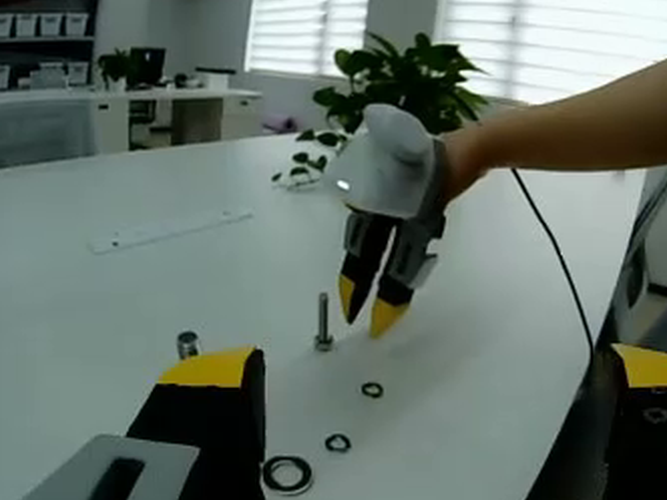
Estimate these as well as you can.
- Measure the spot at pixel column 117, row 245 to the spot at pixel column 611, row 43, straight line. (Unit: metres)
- About 2.40 metres.
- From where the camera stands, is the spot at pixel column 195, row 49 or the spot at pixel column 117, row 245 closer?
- The spot at pixel column 117, row 245.
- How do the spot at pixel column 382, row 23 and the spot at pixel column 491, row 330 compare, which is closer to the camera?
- The spot at pixel column 491, row 330.
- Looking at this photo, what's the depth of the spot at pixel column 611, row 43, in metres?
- About 1.72 metres.
